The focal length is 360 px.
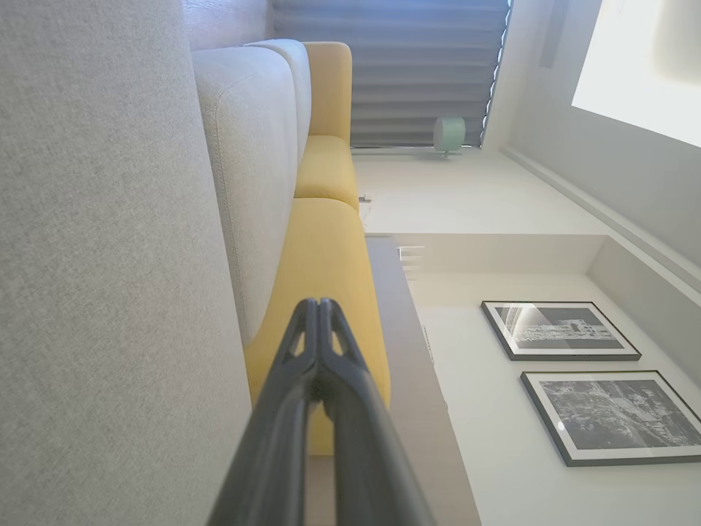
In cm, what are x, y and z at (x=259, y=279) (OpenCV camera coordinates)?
(-20.4, 3.7, 78.5)

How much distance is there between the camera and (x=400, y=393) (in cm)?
113.8

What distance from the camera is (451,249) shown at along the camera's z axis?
2.242 meters

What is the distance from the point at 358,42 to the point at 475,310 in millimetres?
2723

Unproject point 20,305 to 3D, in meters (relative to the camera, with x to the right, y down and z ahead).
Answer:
(-0.140, 0.017, 0.134)

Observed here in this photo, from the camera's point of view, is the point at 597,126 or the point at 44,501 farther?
the point at 597,126

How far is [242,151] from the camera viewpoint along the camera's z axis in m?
0.623

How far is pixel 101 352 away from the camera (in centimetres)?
18.4

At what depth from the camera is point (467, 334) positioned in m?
1.832

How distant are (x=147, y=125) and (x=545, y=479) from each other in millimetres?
1510

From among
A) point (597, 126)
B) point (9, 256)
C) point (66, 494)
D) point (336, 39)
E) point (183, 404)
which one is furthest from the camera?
point (336, 39)

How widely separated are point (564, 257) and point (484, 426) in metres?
1.393

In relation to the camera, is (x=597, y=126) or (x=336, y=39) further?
(x=336, y=39)

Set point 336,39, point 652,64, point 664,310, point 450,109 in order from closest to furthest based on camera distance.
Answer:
1. point 664,310
2. point 652,64
3. point 336,39
4. point 450,109

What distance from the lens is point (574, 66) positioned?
2.945 m

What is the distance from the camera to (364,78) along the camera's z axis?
3.530m

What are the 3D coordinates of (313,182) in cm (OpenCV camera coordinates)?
(-19.6, -42.3, 188.3)

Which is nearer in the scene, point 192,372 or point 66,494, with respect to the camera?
point 66,494

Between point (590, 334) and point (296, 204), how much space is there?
1.590 metres

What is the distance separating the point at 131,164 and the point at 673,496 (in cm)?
176.9

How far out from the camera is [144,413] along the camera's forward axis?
0.743ft

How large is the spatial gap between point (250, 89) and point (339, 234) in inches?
30.51

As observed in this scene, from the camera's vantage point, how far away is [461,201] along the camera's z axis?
2648 millimetres
